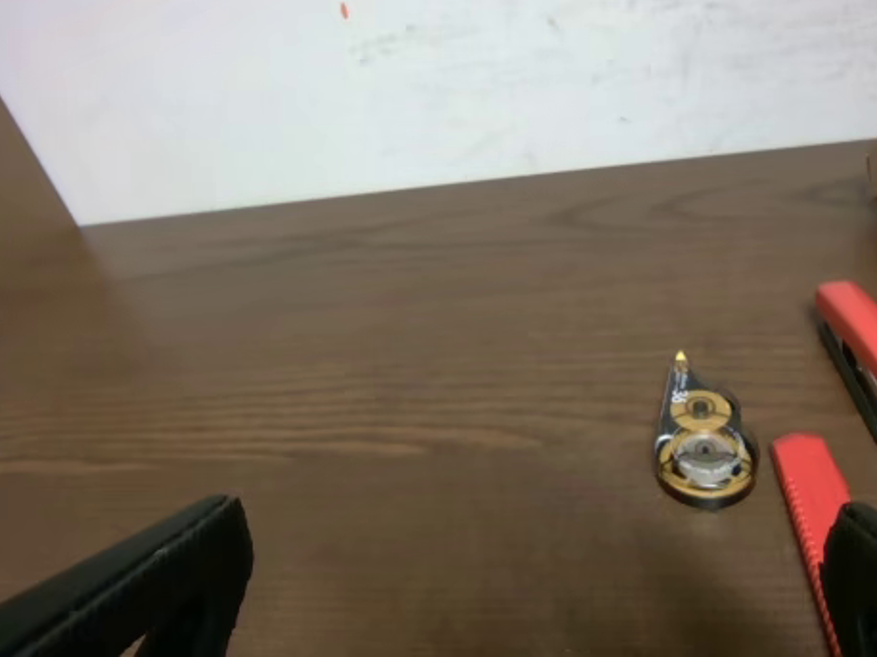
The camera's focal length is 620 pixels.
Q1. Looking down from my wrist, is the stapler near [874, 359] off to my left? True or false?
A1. false

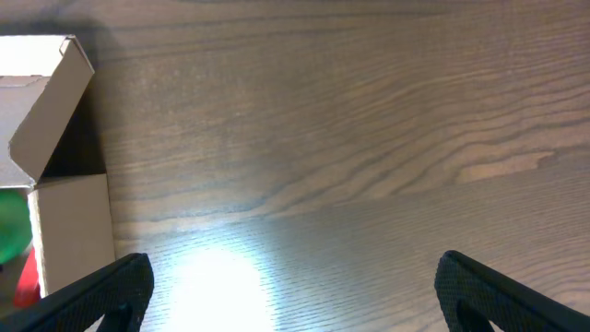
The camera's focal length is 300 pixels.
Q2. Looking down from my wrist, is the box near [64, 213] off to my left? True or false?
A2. true

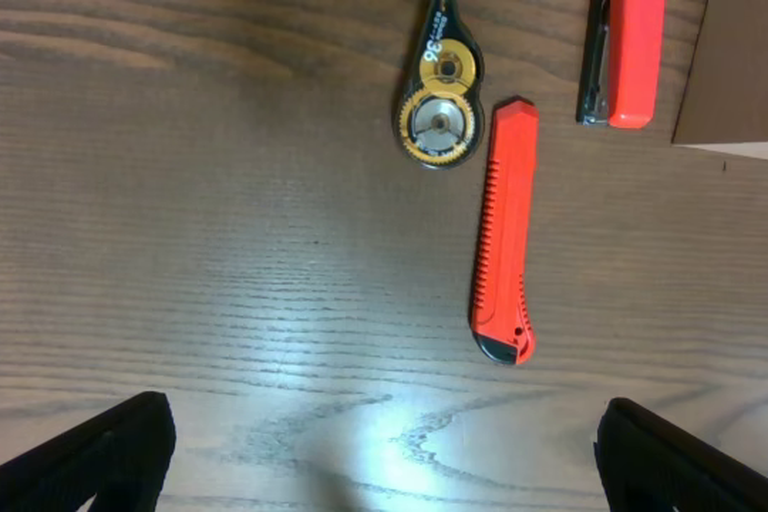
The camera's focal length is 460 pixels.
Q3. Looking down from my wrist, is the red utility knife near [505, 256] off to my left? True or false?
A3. false

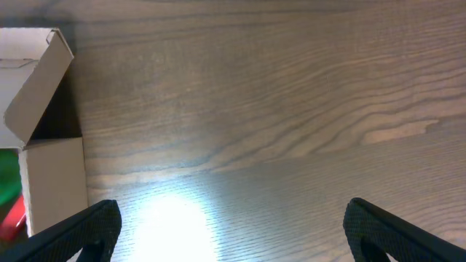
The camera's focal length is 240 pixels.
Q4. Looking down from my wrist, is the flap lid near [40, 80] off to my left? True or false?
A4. true

